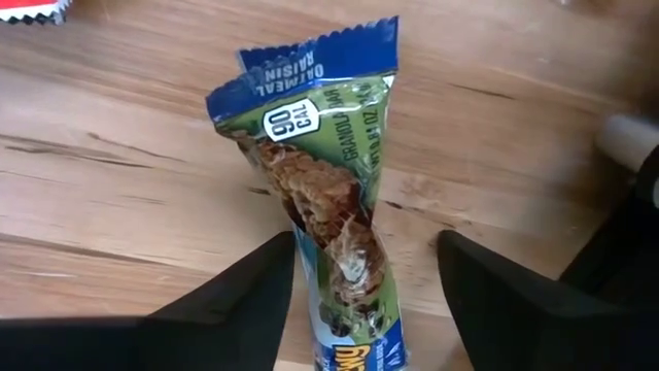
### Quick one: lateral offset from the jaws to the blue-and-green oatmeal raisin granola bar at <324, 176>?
0.013 m to the left.

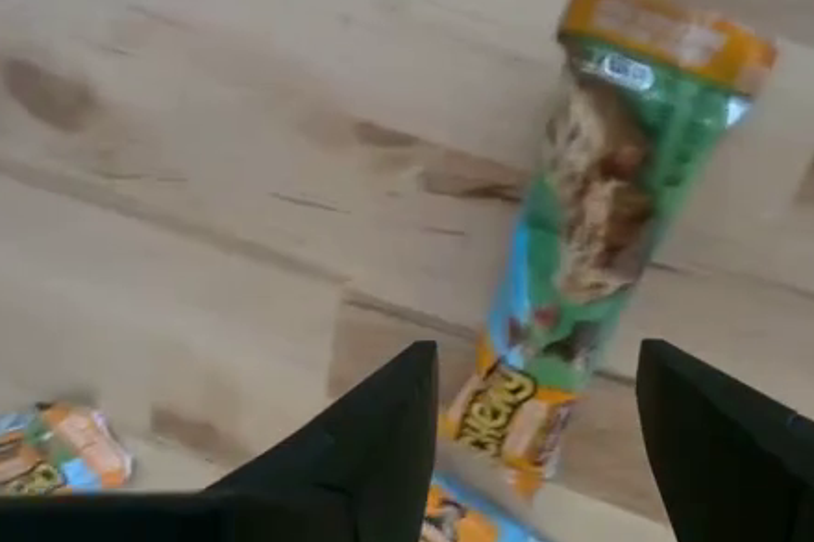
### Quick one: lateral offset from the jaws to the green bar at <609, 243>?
0.017 m to the right.

